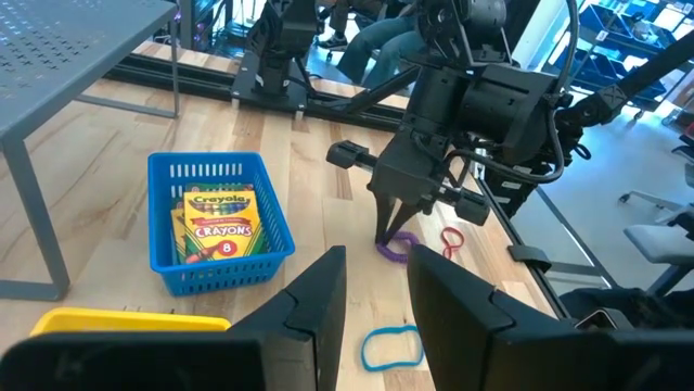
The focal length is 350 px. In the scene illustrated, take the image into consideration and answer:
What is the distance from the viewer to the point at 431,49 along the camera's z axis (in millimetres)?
320

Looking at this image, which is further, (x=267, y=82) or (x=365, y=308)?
(x=267, y=82)

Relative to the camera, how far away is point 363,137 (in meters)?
0.621

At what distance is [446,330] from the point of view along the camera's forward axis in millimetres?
76

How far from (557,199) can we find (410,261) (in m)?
2.769

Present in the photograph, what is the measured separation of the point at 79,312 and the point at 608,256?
8.359 ft

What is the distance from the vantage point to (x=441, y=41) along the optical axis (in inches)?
12.18

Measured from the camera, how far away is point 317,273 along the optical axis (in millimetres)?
83

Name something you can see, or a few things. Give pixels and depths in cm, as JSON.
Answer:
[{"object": "crayon box", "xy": [220, 221], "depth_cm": 34.0}]

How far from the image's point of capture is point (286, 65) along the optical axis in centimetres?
57.7

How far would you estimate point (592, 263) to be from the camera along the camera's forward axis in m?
2.002

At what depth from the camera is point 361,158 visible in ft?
1.304

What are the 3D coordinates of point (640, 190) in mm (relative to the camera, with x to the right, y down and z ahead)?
(2463, -70, 2937)

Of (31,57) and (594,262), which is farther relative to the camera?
(594,262)

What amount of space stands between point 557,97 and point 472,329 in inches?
11.58

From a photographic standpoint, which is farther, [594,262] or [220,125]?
[594,262]

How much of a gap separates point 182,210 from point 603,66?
176.65 inches

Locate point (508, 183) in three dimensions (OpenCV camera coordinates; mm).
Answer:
(344, -34, 759)
